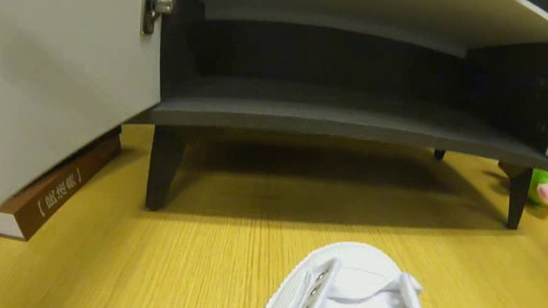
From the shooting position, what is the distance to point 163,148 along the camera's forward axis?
276 mm

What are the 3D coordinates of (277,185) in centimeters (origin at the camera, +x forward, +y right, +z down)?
(35.3, 0.4, 4.2)

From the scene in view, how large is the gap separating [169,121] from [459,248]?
1.000 ft

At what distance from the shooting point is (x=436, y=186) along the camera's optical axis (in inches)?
15.11

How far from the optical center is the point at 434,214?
1.031ft

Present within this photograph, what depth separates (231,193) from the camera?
33.2 cm

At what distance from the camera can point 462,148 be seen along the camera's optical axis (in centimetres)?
24.1

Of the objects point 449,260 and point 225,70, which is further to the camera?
point 225,70

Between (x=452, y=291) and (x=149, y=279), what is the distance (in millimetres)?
250

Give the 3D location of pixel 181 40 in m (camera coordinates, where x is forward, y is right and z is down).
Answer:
(0.312, -0.102, -0.149)

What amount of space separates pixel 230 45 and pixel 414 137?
0.328m

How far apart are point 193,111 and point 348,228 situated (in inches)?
7.39

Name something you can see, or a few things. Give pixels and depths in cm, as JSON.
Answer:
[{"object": "book", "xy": [53, 188], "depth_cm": 27.2}]

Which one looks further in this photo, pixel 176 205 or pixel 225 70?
pixel 225 70

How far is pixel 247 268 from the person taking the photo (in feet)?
0.727

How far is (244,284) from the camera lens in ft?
0.672

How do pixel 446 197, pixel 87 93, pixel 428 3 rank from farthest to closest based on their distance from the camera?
1. pixel 446 197
2. pixel 428 3
3. pixel 87 93

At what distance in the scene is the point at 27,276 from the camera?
17.8cm
